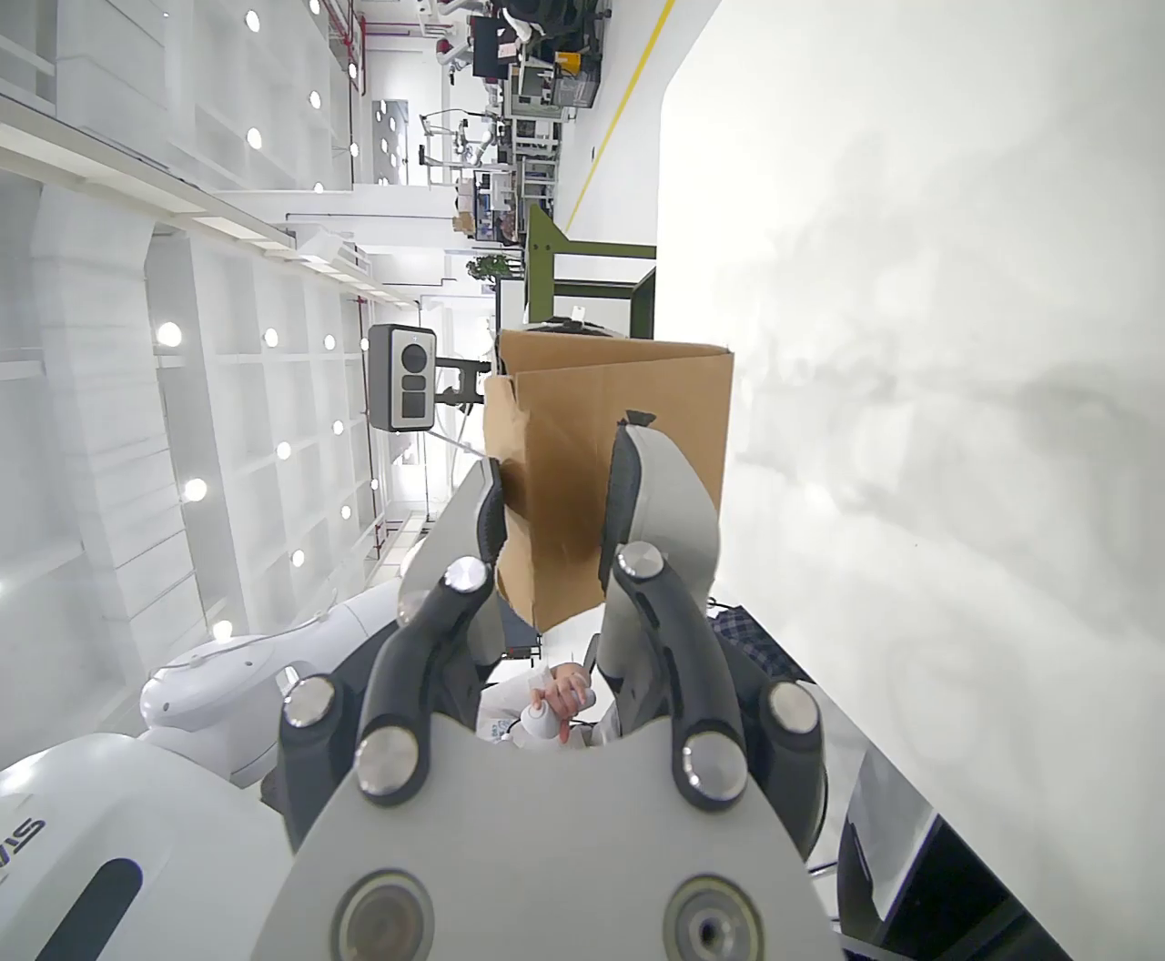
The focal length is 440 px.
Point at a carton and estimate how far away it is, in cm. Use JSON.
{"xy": [566, 399], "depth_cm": 12.5}
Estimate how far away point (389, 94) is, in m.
5.22
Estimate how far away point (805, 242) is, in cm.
31.3
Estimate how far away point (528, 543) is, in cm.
12.8
